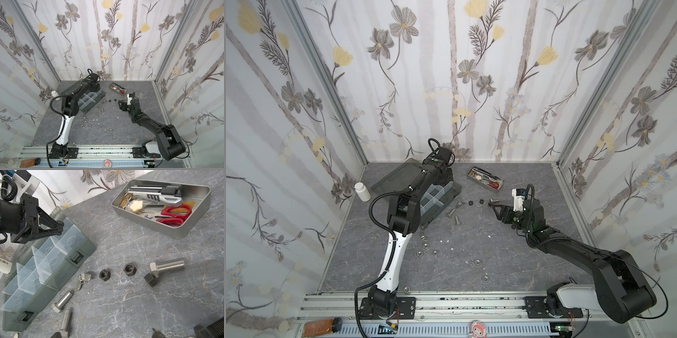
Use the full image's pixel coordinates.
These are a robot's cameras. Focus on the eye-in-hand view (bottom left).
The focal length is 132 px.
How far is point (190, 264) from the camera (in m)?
0.206
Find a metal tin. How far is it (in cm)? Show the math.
Position in the image: (141, 219)
Edge pixels: (111, 203), (204, 213)
Size in pixels = √((204 − 111)² + (213 − 203)²) = 94 px
Physical size ≈ 20.9 cm
Depth = focal length × physical size ÷ size in pixels = 132 × 20.9 ÷ 94 = 29.3 cm
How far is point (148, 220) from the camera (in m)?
0.258
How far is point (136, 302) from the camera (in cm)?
22.5
